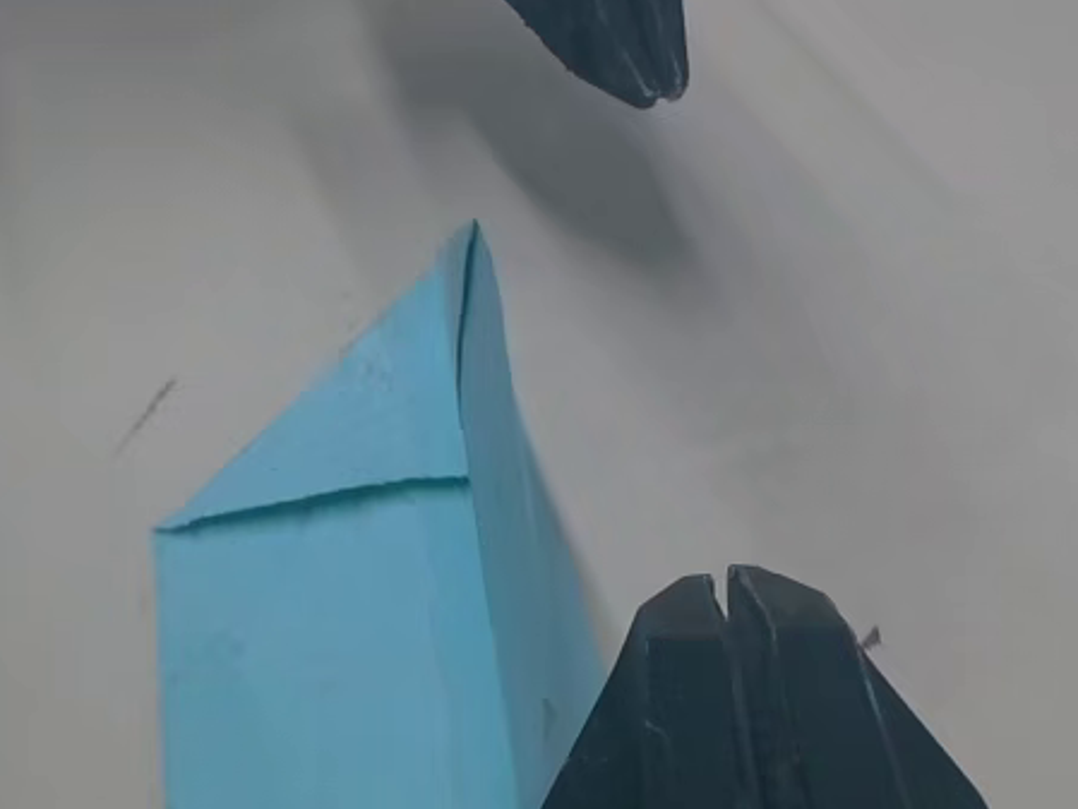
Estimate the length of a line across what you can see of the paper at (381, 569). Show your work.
Actual size ≈ 7.1 cm
Endpoints: (159, 630), (557, 521)
Apparent size = √((557 - 159)² + (630 - 521)²) = 413 px
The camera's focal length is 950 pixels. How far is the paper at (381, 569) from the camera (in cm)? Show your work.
Depth = focal length · actual size / apparent size = 950 · 7.1 / 413 = 16.3 cm
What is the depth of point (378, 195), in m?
0.221
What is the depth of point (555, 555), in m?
0.175
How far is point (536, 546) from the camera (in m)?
0.176
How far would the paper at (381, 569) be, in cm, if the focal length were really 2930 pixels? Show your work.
Depth = focal length · actual size / apparent size = 2930 · 7.1 / 413 = 50.4 cm
